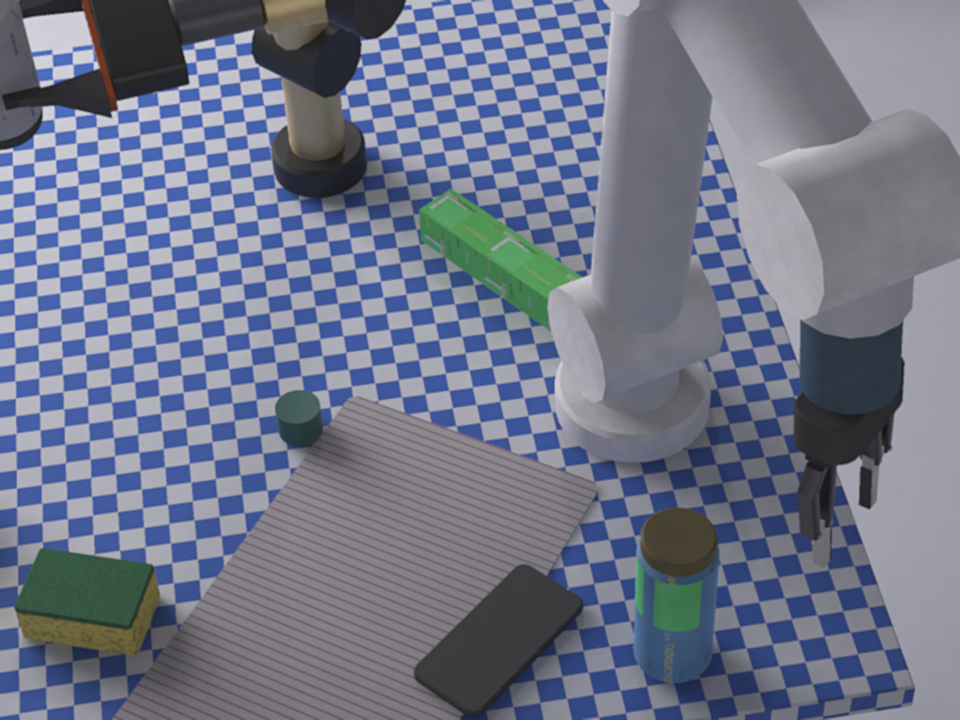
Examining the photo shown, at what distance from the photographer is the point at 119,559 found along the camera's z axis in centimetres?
171.2

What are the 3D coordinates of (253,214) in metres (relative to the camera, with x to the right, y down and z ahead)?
(-0.217, -0.140, 2.047)

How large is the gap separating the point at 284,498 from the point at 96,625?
0.206 m

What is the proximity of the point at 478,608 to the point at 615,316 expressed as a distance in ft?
0.851

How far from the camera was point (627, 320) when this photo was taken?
1723 millimetres

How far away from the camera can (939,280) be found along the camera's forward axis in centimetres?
326.0

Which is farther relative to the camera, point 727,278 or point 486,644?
point 727,278

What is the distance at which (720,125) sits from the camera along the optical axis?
3.525 metres

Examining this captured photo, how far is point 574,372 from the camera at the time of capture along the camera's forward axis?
1.797m

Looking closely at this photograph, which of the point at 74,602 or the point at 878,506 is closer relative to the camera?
the point at 74,602

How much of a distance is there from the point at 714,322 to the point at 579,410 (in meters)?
0.143

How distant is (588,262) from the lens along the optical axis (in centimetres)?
198.6

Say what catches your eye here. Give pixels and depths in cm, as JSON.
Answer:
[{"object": "jar", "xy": [675, 595], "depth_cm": 157.3}, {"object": "phone", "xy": [498, 640], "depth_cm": 168.3}]

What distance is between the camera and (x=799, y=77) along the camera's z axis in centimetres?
134.0

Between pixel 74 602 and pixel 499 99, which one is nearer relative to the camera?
pixel 74 602

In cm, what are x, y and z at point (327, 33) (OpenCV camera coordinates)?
(-13.9, -29.7, 193.8)

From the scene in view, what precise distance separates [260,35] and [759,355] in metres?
0.542

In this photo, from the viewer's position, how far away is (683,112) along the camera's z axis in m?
1.538
